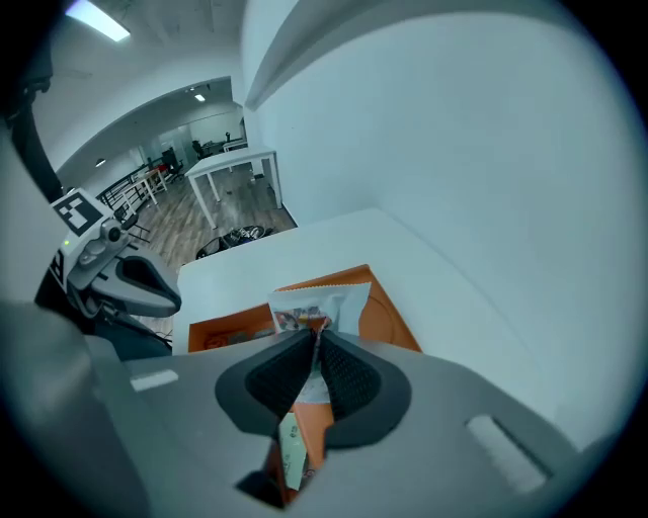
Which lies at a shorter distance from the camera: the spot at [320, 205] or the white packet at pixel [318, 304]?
The white packet at pixel [318, 304].

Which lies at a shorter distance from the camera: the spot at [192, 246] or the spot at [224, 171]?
The spot at [192, 246].

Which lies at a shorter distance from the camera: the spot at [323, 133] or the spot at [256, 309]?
The spot at [256, 309].

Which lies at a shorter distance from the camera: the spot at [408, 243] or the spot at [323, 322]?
The spot at [323, 322].

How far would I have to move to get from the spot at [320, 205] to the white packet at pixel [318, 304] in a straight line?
0.860 m.

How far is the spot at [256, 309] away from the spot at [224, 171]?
4.826 m.

